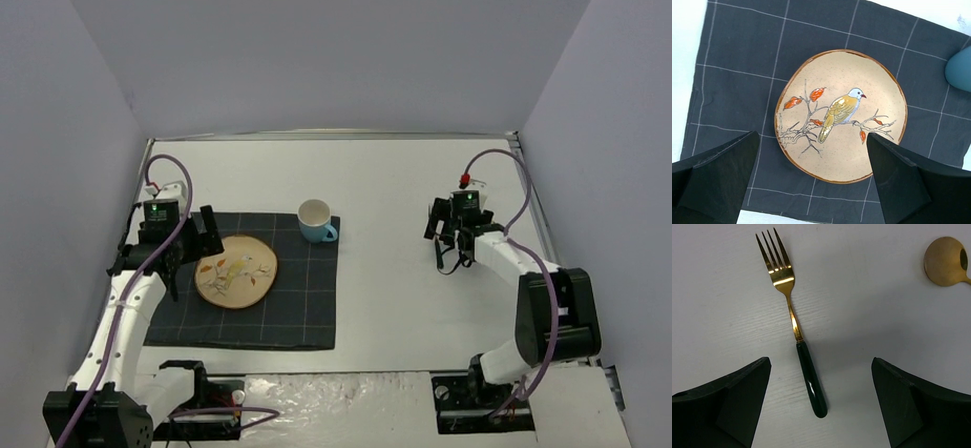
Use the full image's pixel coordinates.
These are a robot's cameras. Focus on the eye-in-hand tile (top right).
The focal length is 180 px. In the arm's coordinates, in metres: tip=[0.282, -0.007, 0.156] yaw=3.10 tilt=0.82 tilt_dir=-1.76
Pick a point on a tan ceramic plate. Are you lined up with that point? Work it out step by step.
Tan ceramic plate: at (840, 116)
Where the gripper would land if lowered vertically: (803, 119)
Gap right in the picture ≈ 0.057 m
Gap up in the picture ≈ 0.003 m
Picture right, in the arm's axes = (cos(yaw), sin(yaw)) = (cos(3.10), sin(3.10)) = (-0.999, 0.042)
Picture up, in the arm's axes = (-sin(yaw), cos(yaw)) = (-0.042, -0.999)
Move = gap right × picture right + gap up × picture up = 0.057 × (-0.999, 0.042) + 0.003 × (-0.042, -0.999) = (-0.057, -0.001) m
Goal = tip + move = (0.282, -0.007) + (-0.057, -0.001) = (0.225, -0.008) m
Distance to move = √((-0.057)² + (-0.001)²) = 0.057 m
Lined up (within 0.02 m)? 0.057 ≥ 0.02, so no
